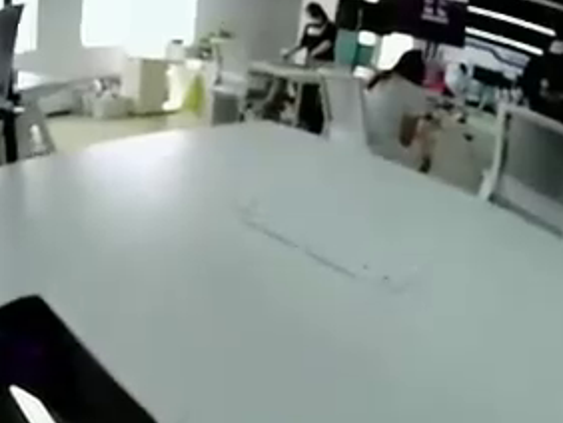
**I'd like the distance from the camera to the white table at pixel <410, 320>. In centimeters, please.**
45

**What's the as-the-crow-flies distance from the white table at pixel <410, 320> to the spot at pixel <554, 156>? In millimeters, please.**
1303

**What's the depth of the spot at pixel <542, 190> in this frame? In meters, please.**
1.42

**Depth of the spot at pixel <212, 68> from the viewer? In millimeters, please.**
3853

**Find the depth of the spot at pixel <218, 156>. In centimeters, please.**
92

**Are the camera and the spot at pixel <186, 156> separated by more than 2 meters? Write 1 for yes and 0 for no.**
0

